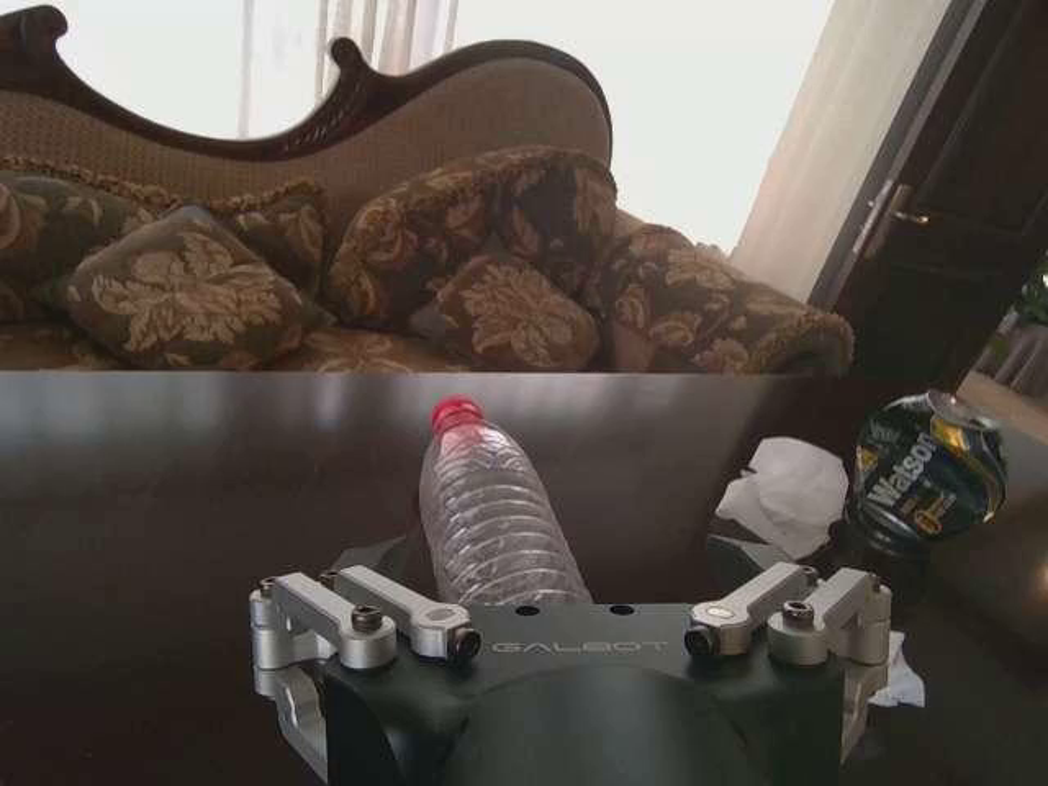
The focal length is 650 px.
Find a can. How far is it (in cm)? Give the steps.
Pixel: (926, 467)
Opposite edges: (888, 404), (952, 535)
Apparent span = √((952 − 888)² + (535 − 404)²) = 146 px
Actual span ≈ 10.1 cm
Distance from the camera = focal length × actual span / apparent span = 650 × 10.1 / 146 = 45.0 cm
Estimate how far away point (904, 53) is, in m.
1.92
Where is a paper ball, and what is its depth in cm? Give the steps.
Pixel: (790, 492)
Opposite edges: (747, 470), (835, 520)
Apparent span = √((835 − 747)² + (520 − 470)²) = 101 px
Actual span ≈ 6.5 cm
Distance from the camera = focal length × actual span / apparent span = 650 × 6.5 / 101 = 41.8 cm
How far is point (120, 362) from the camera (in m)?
1.07
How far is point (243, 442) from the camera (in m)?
0.40
